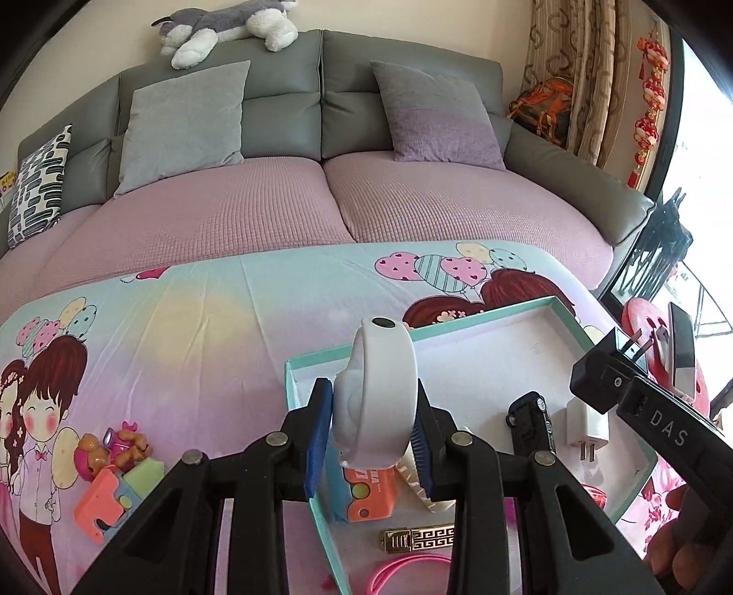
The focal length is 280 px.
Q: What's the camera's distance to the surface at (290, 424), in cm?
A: 8.5
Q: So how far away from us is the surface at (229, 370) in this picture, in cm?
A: 21.7
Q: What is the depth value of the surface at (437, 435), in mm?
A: 79
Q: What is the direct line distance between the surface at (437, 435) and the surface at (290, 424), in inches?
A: 1.9
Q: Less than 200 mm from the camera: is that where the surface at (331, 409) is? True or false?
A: True.
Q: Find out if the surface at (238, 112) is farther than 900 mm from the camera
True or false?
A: False.
